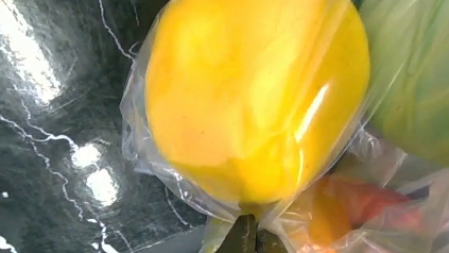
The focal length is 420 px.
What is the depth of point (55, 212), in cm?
18.1
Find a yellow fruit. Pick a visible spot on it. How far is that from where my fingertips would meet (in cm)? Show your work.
Where the fingertips would meet: at (258, 230), depth ≈ 14.9 cm
Yellow fruit: at (258, 70), depth ≈ 11.1 cm
Ahead = object depth - fingertip depth = 11.1 - 14.9 = -3.8 cm
Right of the fingertips ≈ 0.0 cm
Down from the fingertips ≈ -4.7 cm
Straight-line distance = √(ahead² + right² + down²) = √((-3.8)² + 0.0² + (-4.7)²) = 6.0 cm
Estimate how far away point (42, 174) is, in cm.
17.1
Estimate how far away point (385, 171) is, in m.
0.160
